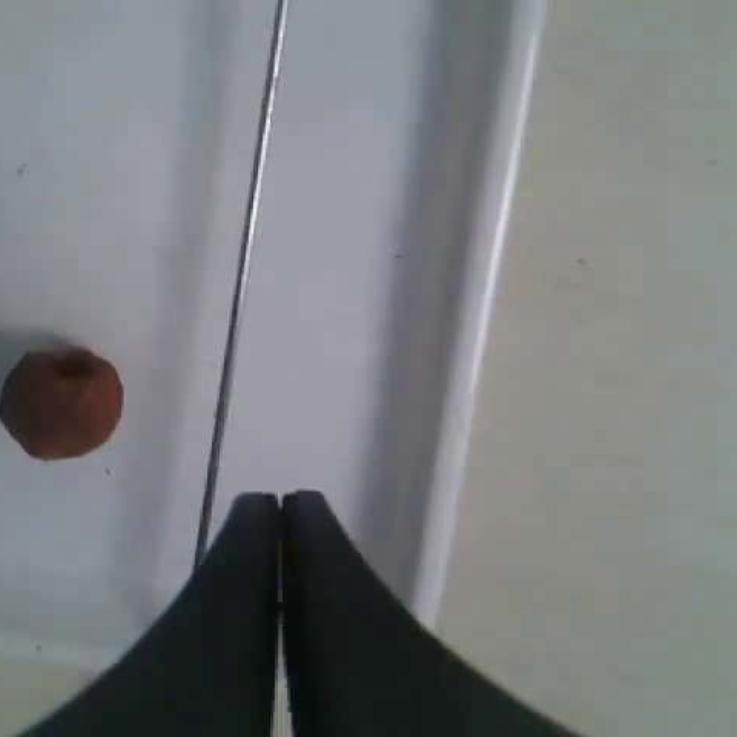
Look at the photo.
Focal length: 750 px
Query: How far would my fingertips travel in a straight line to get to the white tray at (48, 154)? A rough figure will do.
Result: 4 in.
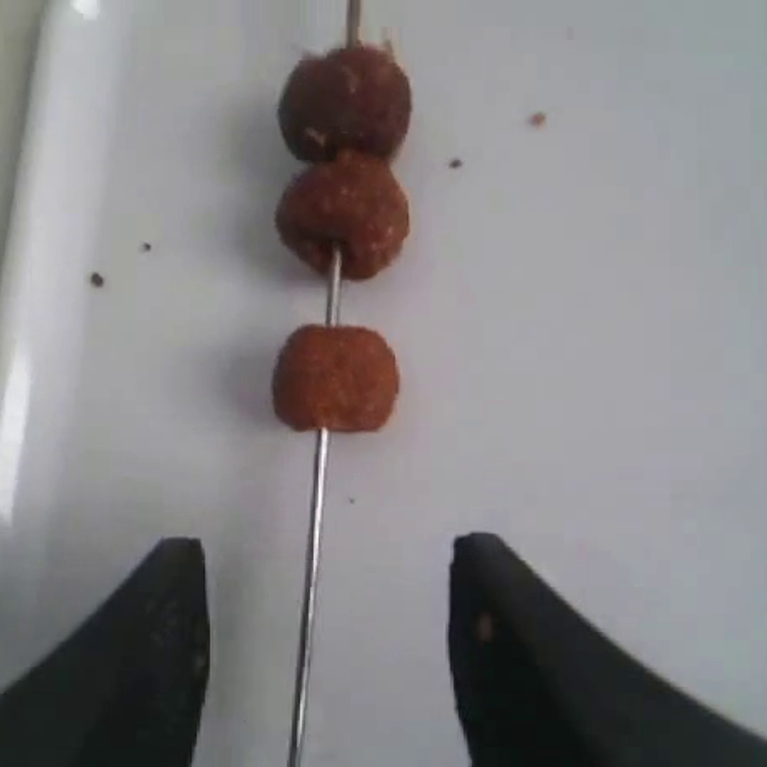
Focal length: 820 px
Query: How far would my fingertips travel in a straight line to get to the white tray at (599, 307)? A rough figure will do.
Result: 3 in.
